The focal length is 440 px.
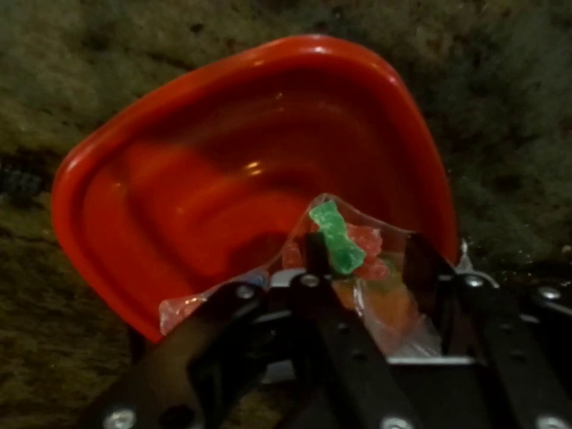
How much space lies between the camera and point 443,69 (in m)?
0.163

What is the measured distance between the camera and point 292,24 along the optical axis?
150 mm

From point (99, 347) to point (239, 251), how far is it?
108 mm

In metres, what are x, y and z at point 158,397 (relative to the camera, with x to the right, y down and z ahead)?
(-0.024, 0.035, 0.083)

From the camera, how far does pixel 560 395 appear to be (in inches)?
2.96

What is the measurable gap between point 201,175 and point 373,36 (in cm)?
8.1

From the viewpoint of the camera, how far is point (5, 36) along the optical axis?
0.477 feet

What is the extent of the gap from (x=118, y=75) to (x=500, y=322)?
0.143 meters

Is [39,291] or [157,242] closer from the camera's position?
[157,242]

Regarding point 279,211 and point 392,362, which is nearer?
point 392,362

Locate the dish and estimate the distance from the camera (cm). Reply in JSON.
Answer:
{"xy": [196, 208], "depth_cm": 18.0}

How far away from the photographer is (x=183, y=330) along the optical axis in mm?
103

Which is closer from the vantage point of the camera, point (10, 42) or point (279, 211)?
point (10, 42)

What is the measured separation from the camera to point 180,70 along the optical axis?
0.156 m

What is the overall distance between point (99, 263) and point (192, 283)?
41 millimetres

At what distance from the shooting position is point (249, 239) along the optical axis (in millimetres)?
191

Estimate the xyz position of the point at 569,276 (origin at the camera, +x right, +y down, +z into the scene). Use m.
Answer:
(0.150, 0.033, 0.233)

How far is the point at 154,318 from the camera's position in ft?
0.672
